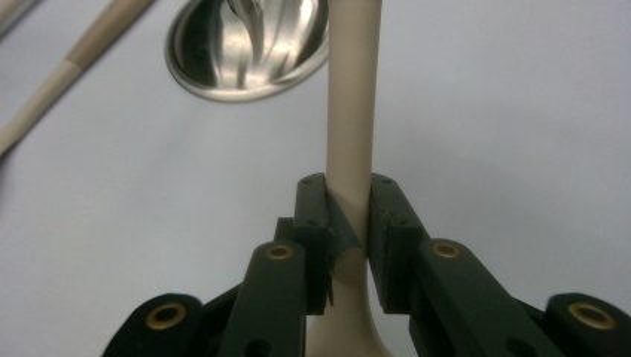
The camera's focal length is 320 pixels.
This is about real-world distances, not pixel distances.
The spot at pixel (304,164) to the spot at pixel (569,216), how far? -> About 5.5 inches.
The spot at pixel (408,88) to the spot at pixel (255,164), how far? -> About 4.1 inches.
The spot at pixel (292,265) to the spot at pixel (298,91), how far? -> About 6.5 inches.
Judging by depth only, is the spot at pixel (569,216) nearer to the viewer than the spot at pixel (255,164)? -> Yep
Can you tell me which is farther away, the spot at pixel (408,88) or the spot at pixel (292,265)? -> I'd go with the spot at pixel (408,88).
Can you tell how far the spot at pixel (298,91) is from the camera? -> Its depth is about 8.3 inches.
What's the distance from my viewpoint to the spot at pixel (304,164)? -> 7.7 inches.
